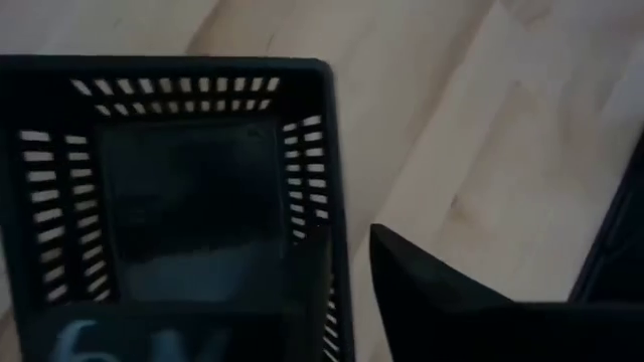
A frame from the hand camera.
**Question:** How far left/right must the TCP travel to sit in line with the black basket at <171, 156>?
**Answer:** 8.5 centimetres to the left

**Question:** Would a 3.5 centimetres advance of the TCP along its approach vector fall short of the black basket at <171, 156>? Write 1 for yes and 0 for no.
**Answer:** 1

